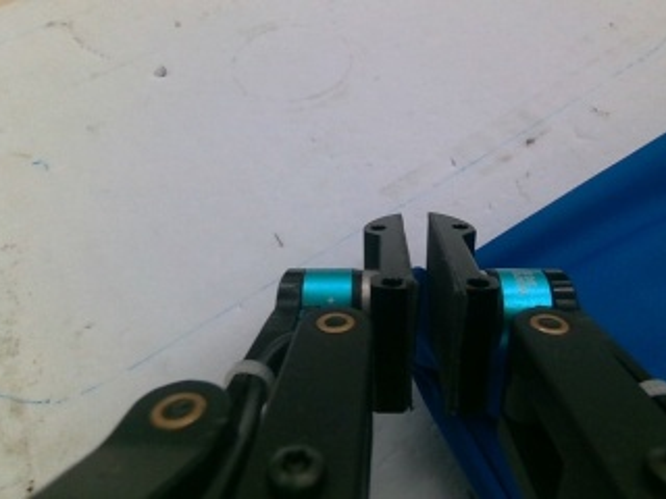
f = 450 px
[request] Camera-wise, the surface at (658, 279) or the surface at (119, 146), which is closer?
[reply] surface at (658, 279)
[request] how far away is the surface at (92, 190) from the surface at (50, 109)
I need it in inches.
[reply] 2.0
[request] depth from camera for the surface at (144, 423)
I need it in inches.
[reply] 2.3
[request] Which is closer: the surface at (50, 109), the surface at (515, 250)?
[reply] surface at (515, 250)
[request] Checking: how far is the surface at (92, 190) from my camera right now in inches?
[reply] 6.5
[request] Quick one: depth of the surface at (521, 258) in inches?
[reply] 4.8
